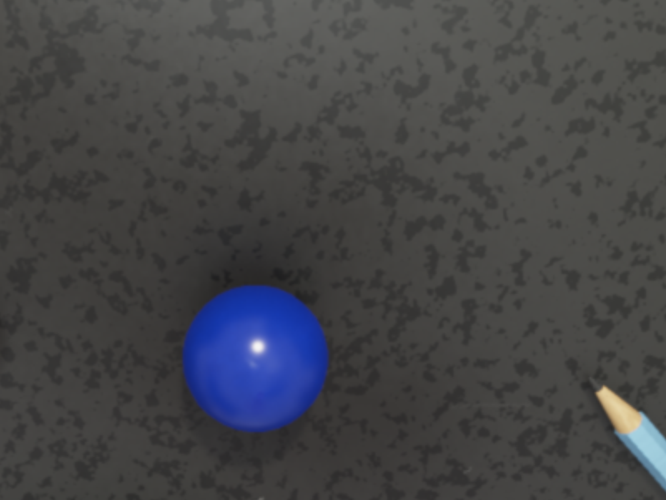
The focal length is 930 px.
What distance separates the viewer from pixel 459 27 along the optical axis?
231mm

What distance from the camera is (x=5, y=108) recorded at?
22.1cm

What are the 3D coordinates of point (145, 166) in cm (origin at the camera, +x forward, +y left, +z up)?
(23.2, 4.8, 2.1)

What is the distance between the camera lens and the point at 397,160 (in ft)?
0.791

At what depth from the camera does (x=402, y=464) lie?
27.7cm

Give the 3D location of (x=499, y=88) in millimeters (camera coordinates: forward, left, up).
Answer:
(238, -42, 41)

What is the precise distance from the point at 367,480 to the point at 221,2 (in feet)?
0.476

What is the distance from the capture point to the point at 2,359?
0.246 metres

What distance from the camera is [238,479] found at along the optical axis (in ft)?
0.889

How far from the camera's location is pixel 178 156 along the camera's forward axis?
0.762ft

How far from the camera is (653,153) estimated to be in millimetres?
251

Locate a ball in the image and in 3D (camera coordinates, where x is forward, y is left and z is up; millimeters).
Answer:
[254, 357], at (217, 18, -25)
